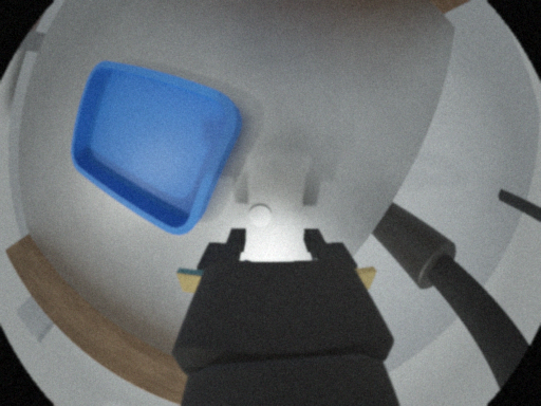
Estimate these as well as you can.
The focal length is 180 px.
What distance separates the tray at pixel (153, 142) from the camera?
Looks like 148 millimetres.
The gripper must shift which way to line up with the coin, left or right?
Should be left.
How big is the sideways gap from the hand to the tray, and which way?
Should be 118 millimetres left.
